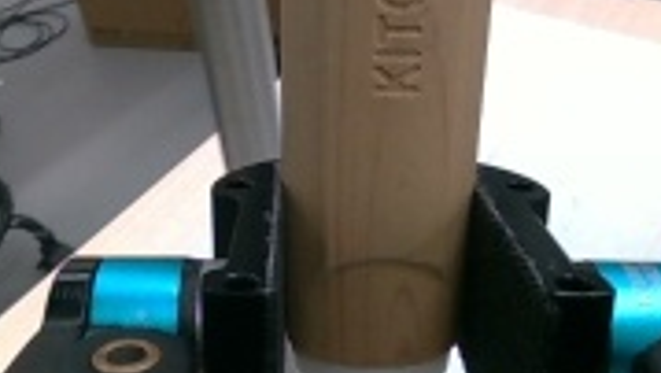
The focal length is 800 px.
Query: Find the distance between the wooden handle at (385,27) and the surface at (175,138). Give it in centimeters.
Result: 163.3 centimeters.
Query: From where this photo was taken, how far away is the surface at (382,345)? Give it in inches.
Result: 3.9 inches.
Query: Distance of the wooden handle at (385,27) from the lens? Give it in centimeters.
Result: 8.8 centimeters.
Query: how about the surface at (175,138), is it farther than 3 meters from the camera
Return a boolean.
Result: False
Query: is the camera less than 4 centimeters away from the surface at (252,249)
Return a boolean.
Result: False
